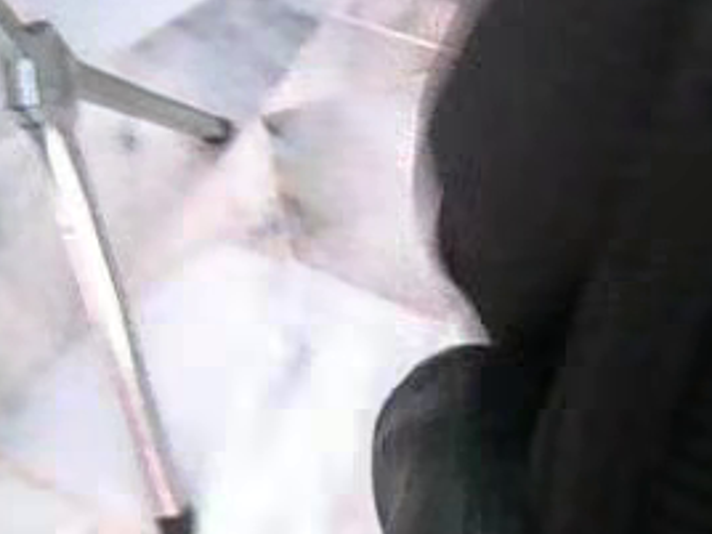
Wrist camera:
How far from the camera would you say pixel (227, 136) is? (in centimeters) 109.6 cm
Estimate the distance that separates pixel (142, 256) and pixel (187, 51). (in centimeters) 27.1 cm
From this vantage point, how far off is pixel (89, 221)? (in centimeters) 77.6 cm
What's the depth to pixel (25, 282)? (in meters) 1.036 m
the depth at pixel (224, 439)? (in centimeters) 89.3 cm
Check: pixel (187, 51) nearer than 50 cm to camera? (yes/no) no
